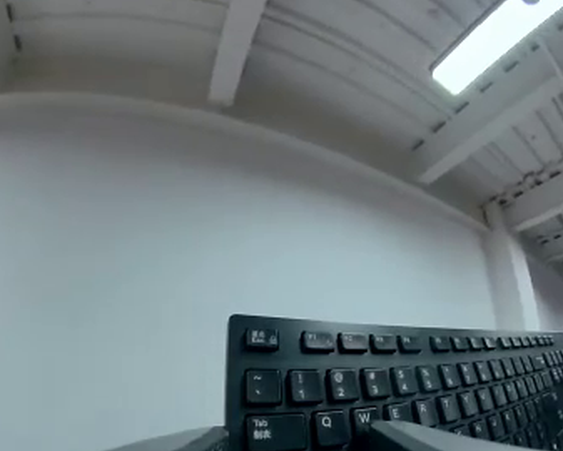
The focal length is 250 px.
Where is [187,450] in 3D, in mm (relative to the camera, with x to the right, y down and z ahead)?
(-32, 67, 56)

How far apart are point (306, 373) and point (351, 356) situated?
0.023 metres

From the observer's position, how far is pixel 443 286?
5.832 ft

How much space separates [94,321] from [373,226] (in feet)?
5.536

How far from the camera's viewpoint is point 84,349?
81.2 cm

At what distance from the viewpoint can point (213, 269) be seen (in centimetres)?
117.2

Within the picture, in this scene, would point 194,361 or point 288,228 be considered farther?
point 288,228

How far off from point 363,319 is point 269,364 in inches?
56.52

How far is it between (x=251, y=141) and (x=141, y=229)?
0.862 metres

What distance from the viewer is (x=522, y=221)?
2248mm

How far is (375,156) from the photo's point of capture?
6.368 feet

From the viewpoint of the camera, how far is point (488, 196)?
2.476 metres

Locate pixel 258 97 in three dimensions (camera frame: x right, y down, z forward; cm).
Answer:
(-16.4, -87.2, 173.5)

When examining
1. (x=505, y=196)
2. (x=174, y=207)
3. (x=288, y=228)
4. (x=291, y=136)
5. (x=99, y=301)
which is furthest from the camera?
(x=505, y=196)

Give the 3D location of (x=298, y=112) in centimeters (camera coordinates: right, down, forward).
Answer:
(10.6, -80.2, 181.1)

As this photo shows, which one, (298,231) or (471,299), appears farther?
(471,299)

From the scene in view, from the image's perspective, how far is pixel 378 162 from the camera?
1.922 meters

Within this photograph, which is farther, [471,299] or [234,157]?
[471,299]

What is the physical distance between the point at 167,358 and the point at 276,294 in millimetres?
589

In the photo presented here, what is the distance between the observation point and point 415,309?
5.070 feet

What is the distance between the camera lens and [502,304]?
2026mm

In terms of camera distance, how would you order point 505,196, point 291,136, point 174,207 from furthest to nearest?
point 505,196
point 291,136
point 174,207

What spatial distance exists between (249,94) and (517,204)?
3.037 meters
